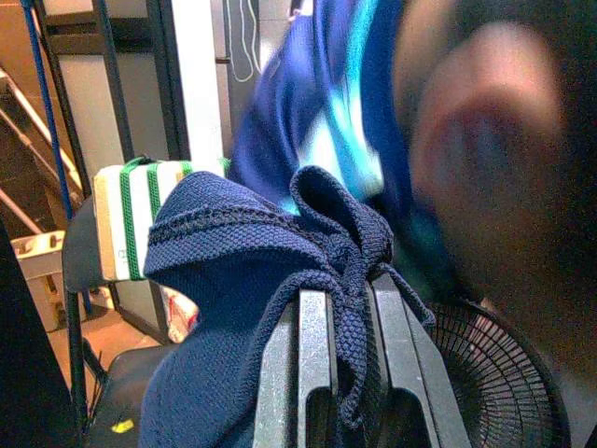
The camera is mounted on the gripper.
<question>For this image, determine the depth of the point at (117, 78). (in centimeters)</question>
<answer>I'd say 87.8 cm.</answer>
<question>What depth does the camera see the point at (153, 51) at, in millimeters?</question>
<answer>Depth: 941 mm.</answer>
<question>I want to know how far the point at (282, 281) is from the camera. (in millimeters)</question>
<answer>The point at (282, 281) sits about 94 mm away.</answer>
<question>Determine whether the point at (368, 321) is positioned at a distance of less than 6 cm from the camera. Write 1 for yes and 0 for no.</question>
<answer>0</answer>
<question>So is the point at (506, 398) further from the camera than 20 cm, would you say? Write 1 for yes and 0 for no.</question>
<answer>1</answer>
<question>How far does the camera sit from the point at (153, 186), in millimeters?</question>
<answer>Looks like 563 mm.</answer>
